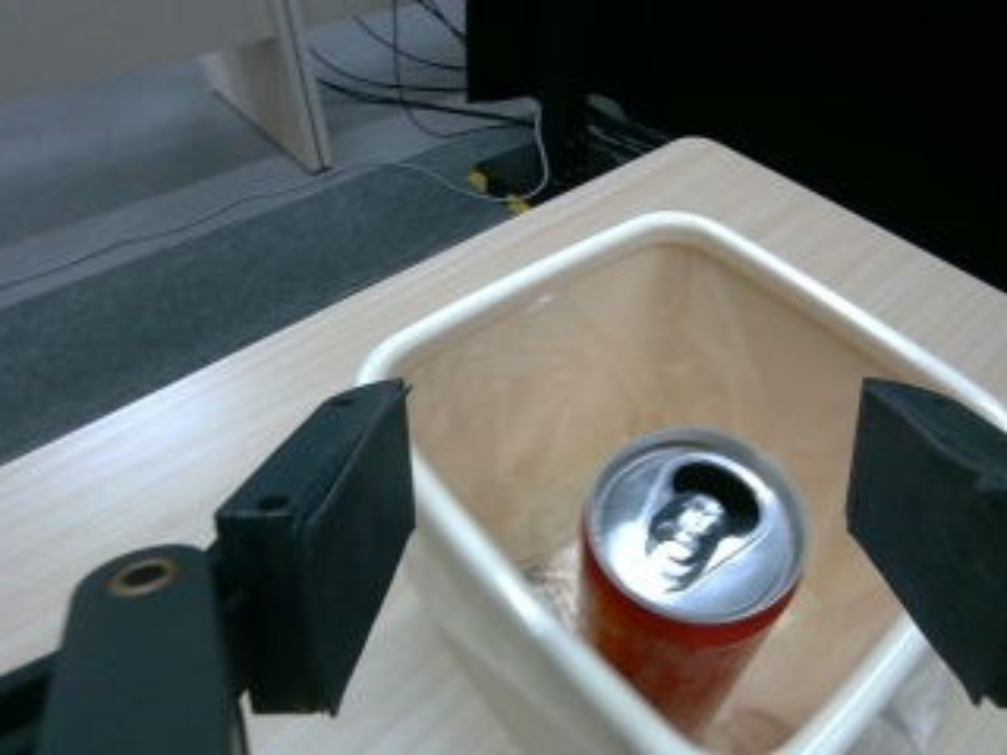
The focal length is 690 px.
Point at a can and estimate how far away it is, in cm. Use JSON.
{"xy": [697, 533], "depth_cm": 16.8}
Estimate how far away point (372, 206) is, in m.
1.57
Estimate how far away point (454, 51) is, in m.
2.10
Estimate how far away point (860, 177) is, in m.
1.12
